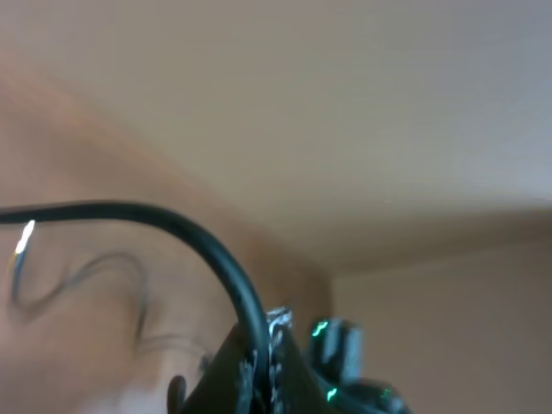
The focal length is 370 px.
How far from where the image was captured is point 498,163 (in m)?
0.741

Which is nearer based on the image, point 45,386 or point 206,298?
point 45,386

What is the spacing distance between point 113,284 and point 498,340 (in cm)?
87.3

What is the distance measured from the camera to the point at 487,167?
0.750 metres

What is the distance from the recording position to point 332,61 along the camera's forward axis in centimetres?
53.7

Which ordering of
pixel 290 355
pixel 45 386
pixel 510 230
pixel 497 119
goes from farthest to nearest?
1. pixel 510 230
2. pixel 497 119
3. pixel 45 386
4. pixel 290 355

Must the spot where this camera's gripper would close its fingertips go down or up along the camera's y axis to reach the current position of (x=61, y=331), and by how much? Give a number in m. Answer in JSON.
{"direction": "down", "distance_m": 0.130}

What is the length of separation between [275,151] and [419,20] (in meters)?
0.308

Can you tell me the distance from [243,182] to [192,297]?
24.7 centimetres

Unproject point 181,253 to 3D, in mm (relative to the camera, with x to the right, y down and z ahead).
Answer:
(-181, 89, 704)

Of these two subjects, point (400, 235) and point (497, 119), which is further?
point (400, 235)

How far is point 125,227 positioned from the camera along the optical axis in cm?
61.8

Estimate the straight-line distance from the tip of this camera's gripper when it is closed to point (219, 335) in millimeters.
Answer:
672

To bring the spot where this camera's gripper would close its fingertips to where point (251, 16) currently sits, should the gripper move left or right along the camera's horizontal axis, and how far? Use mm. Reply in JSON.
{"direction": "left", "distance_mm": 28}

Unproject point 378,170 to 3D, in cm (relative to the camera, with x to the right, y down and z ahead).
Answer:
(20.3, -7.2, 74.5)

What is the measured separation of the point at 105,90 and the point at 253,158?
0.275m

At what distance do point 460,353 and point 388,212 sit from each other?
405mm

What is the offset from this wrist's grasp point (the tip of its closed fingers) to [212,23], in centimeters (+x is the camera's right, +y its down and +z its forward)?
(-7.9, -27.1, 38.3)

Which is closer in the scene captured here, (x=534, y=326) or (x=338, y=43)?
(x=338, y=43)

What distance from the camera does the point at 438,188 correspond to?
80.0 cm

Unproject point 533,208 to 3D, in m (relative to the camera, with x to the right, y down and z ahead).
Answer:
(0.596, 0.004, 0.878)

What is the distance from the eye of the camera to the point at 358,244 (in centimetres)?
100.1

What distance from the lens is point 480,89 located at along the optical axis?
1.927 ft

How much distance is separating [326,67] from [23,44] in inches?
16.51

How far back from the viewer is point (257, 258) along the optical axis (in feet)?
2.999

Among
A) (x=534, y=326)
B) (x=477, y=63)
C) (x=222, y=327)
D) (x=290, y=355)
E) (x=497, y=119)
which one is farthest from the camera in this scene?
(x=534, y=326)

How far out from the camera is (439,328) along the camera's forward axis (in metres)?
0.983
